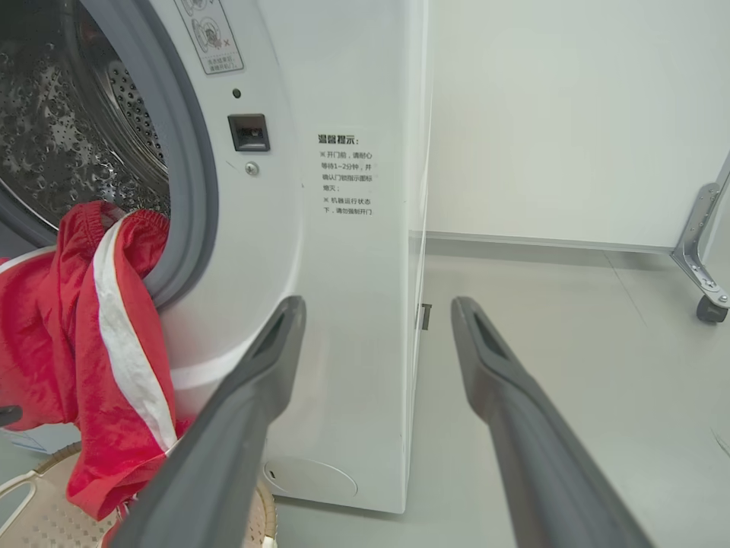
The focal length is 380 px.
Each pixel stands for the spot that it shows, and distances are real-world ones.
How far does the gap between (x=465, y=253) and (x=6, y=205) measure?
3.014 ft

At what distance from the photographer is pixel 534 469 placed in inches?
2.41

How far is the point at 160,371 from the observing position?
1.044ft

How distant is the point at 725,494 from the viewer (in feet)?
1.499

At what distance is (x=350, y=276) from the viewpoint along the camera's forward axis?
0.253 m

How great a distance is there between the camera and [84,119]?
0.611 metres

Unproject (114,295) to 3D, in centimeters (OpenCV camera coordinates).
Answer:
(-20.7, 1.8, 30.1)

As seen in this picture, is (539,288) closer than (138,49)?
No

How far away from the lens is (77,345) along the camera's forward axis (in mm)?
313

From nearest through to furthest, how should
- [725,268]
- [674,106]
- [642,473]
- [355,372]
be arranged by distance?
[355,372], [642,473], [674,106], [725,268]

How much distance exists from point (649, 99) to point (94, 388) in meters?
0.971

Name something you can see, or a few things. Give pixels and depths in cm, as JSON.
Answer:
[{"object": "steel drum", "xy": [45, 129], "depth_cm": 54.8}, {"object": "grey rubber seal", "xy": [188, 199], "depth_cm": 25.8}]

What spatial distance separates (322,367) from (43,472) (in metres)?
0.360

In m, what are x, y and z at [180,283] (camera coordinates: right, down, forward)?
(-0.152, 0.008, 0.304)

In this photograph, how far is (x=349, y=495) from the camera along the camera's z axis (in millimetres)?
430

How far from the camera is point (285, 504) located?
479mm

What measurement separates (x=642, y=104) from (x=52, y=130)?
101.8cm

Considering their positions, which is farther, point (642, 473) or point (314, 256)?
point (642, 473)
